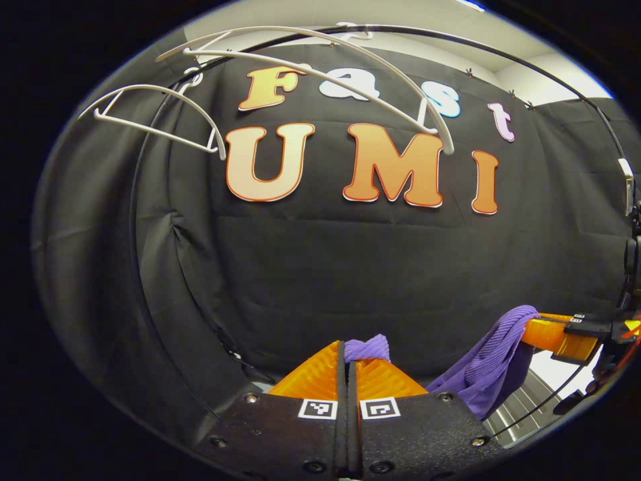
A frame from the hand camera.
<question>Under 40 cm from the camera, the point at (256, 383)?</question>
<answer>no</answer>
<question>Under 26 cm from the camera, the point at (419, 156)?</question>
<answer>no</answer>
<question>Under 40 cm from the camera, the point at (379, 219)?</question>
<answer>no</answer>
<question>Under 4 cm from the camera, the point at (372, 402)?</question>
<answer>no</answer>
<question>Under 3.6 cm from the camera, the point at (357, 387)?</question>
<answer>no</answer>
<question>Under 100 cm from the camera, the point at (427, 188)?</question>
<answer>yes</answer>
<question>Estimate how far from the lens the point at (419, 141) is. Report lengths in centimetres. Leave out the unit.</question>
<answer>60</answer>
